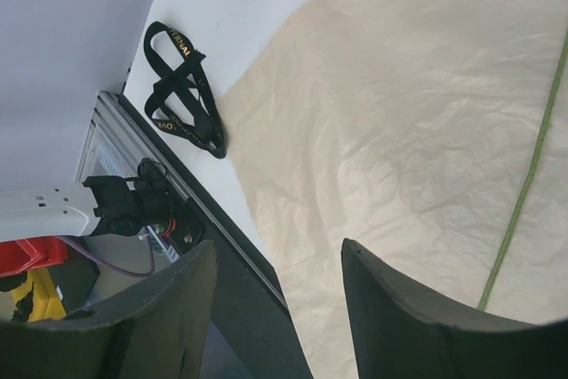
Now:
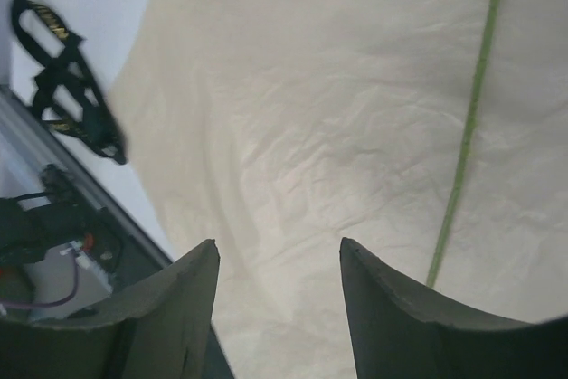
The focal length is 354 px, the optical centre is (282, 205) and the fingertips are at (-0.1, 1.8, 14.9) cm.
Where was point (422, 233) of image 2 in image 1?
[496, 215]
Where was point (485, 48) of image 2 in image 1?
[559, 72]
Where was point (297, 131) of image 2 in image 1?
[393, 132]
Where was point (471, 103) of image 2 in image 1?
[546, 110]
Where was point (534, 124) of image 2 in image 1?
out of view
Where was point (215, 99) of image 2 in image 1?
[326, 105]
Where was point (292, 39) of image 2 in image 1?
[398, 62]
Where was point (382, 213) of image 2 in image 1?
[461, 198]
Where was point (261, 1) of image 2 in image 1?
[376, 33]
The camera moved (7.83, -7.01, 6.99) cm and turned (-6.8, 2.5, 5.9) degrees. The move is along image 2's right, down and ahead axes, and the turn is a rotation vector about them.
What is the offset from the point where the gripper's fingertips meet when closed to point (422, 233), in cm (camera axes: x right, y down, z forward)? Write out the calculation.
In image 1: (496, 215)
Lens distortion: small
Without the rotation = (496, 215) rotated by (6.8, -2.5, -5.9) degrees = (475, 152)
Parallax in y = 152 − 233 = -81 px
Pixels from centre = 152 − 205 = -53 px
Depth = (focal length × move down − pixels from centre × move ahead) ÷ parallax = (354 × (-7.01) − (-53) × 6.99) ÷ (-81) = (-2481.54 − (-370.47)) ÷ (-81) = -2111.07 ÷ (-81) = 26.1 cm
Right of the camera = (x − centre x) × depth ÷ focal length = (422 − 282) × 26.1 ÷ 354 = 10.3 cm
Down from the camera = (y − centre y) × depth ÷ focal length = (233 − 205) × 26.1 ÷ 354 = 2.1 cm
Offset = (right, down, depth) − fingertips = (10.3, 2.1, 26.1) − (-0.1, 1.8, 14.9) = (10.4, 0.3, 11.2) cm
Would the fingertips close on that exact spot? no
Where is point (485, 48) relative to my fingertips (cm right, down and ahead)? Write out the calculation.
In image 1: (559, 72)
Lens distortion: small
Without the rotation = (559, 72) rotated by (6.8, -2.5, -5.9) degrees = (532, -1)
Parallax in y = -1 − 48 = -49 px
Pixels from centre = -1 − 205 = -206 px
Depth = (focal length × move down − pixels from centre × move ahead) ÷ parallax = (354 × (-7.01) − (-206) × 6.99) ÷ (-49) = (-2481.54 − (-1439.94)) ÷ (-49) = -1041.6 ÷ (-49) = 21.3 cm
Right of the camera ≈ 12.4 cm
Down from the camera ≈ -9.5 cm
Offset = (right, down, depth) − fingertips = (12.4, -9.5, 21.3) − (-0.1, 1.8, 14.9) = (12.5, -11.3, 6.4) cm
Would the fingertips close on that exact spot? no
